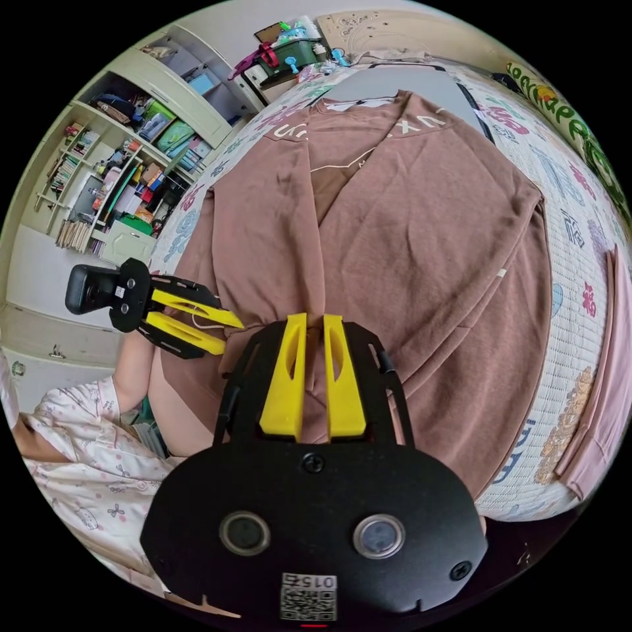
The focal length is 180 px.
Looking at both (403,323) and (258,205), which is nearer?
(403,323)

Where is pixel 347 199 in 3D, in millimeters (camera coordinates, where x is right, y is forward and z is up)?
(52, 226, 173)

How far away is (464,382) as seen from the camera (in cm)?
14.7

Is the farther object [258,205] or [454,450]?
[258,205]

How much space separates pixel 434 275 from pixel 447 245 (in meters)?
0.044

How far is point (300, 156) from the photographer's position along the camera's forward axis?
0.941 feet

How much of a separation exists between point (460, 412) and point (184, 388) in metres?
0.461

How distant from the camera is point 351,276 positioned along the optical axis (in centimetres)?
21.0

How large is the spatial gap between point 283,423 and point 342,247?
0.675 feet

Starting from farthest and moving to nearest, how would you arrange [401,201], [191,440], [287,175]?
[191,440] > [287,175] > [401,201]

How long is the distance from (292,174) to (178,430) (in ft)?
2.082

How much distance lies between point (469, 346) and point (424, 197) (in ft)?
0.646

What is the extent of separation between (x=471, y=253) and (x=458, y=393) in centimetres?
15.5

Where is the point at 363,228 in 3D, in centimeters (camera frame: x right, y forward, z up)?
(6.7, 21.4, 11.8)

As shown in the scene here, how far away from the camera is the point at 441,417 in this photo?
151mm

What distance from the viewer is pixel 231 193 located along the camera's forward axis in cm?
35.3

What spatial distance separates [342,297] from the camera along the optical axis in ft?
0.687

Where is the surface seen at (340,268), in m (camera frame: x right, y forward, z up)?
(0.034, 0.213, 0.063)

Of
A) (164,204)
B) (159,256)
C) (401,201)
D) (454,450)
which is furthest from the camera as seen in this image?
(164,204)

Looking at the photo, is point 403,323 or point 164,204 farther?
point 164,204

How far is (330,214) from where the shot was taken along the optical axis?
8.83 inches

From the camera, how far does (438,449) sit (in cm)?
14.3

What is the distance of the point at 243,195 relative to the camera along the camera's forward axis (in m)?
0.335
